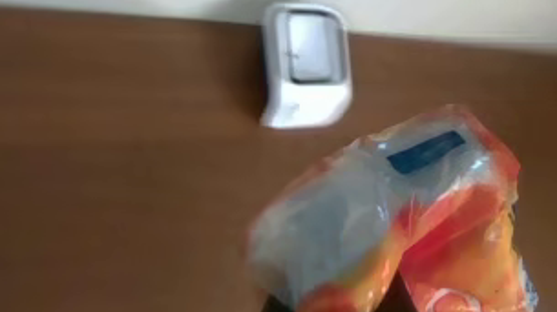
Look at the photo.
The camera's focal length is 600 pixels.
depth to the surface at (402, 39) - 82.0 cm
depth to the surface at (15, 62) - 60.3 cm
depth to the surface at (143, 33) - 66.9 cm
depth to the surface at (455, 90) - 82.0 cm
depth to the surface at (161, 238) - 58.9 cm
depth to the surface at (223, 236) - 61.3 cm
